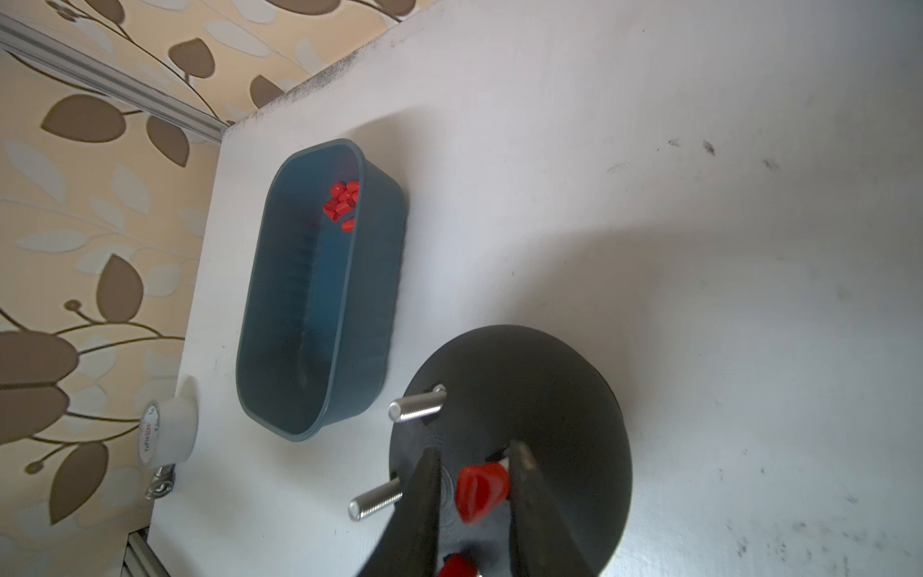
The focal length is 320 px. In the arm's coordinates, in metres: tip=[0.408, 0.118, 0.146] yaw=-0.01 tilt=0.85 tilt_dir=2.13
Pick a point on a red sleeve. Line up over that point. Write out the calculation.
Red sleeve: pixel (479, 489)
Spot straight below the gripper: (471, 467)
Offset right in the image ~ 0.005 m
Offset up in the image ~ -0.003 m
Image right, in the arm's axes = (cos(yaw), sin(yaw)) = (cos(-0.01), sin(-0.01)) = (1.000, -0.010)
Image up, in the arm's axes = (-sin(yaw), cos(yaw)) = (0.010, 1.000)
Move = offset right * image right + offset up * image up = 0.005 * (1.000, -0.010) + (-0.003) * (0.010, 1.000) = (0.005, -0.003) m
Goal = tip + move = (0.408, 0.118) + (0.005, -0.003) = (0.413, 0.115) m
Length of the move = sqrt(0.005**2 + (-0.003)**2) = 0.006 m
Lined up before moving (within 0.02 m)? 0.006 < 0.02, so yes
